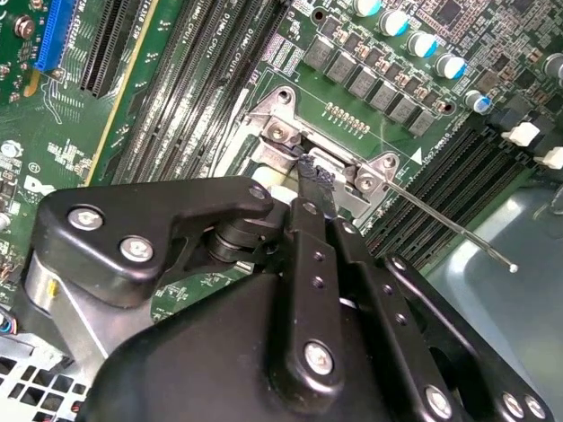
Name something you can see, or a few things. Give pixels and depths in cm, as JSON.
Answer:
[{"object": "lever", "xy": [433, 213], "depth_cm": 13.0}]

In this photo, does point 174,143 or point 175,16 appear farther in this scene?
point 174,143

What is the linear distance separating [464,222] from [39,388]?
28.9 centimetres

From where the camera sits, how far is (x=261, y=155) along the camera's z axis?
0.15 m

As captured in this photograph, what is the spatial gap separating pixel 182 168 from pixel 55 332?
0.10 metres

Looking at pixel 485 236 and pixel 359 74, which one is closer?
pixel 359 74

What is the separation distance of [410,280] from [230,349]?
0.07 metres

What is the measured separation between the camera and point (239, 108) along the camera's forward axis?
148 millimetres

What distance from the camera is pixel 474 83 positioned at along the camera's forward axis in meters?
0.14

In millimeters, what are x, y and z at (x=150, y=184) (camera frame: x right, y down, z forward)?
(-33, -7, 90)

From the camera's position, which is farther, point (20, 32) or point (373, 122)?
point (373, 122)

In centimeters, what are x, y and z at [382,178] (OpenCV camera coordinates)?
(4.5, -1.5, 16.1)

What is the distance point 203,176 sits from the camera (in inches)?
6.43

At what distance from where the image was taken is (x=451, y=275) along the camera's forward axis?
0.611 ft

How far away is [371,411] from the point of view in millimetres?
66

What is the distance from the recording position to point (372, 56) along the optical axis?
0.14m

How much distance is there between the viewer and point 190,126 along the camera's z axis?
0.15 metres

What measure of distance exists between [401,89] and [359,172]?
1.51 inches
